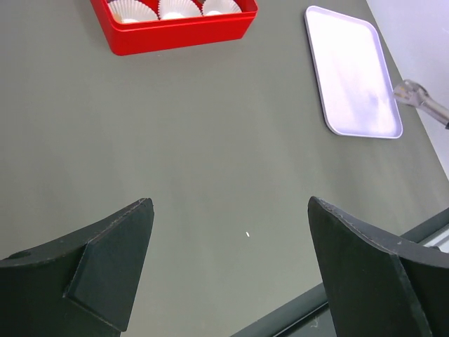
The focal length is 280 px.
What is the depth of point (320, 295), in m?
0.445
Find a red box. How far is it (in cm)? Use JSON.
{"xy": [127, 38], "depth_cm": 38.3}
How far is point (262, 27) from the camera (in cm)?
54.5
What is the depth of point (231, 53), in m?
0.498
